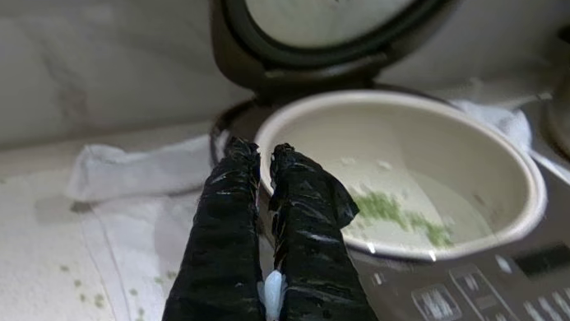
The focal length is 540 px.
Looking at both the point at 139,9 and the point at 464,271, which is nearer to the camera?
the point at 464,271

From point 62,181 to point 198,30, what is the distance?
261 millimetres

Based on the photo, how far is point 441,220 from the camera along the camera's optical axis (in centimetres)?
55.8

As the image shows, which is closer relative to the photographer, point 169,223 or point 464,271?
point 464,271

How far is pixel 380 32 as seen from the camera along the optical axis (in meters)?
0.558

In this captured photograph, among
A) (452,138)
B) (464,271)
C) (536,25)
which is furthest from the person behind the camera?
(536,25)

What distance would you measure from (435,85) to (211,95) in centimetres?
37.7

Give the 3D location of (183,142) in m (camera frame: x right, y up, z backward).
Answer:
(-0.139, 0.024, -0.716)

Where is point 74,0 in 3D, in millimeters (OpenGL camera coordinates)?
(-248, 188, -614)

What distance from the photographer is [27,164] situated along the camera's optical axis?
66.3 centimetres

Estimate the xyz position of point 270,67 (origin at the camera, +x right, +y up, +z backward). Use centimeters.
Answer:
(-1.7, 8.8, -52.5)

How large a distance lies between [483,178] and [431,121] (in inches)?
2.98

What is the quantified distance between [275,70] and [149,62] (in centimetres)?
23.8

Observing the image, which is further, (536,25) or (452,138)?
(536,25)

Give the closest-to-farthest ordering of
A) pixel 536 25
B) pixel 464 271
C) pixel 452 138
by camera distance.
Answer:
pixel 464 271
pixel 452 138
pixel 536 25

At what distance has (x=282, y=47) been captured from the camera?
51.6 cm

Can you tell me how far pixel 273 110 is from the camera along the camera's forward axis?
1.759 feet

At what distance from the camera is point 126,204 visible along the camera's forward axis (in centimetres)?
62.2

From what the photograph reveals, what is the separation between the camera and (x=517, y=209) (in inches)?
18.07

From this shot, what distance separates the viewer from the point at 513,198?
47.7 cm

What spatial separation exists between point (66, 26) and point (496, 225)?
515 mm

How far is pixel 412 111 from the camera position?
0.565 meters

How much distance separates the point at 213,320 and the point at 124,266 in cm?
49.9
